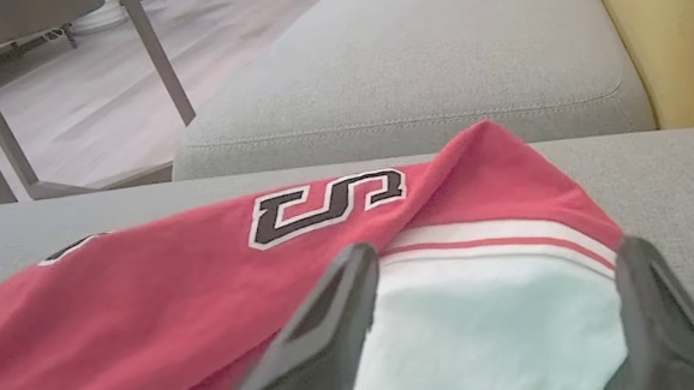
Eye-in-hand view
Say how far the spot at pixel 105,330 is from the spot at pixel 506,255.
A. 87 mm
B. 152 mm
B
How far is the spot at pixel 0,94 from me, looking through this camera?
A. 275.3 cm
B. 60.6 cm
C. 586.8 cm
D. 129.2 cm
A
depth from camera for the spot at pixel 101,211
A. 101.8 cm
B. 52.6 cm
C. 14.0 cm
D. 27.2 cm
B
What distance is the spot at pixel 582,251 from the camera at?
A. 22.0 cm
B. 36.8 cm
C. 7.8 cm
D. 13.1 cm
A
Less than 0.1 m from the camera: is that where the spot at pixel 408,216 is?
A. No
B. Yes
A
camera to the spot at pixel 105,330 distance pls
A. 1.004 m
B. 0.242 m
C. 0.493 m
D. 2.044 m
B
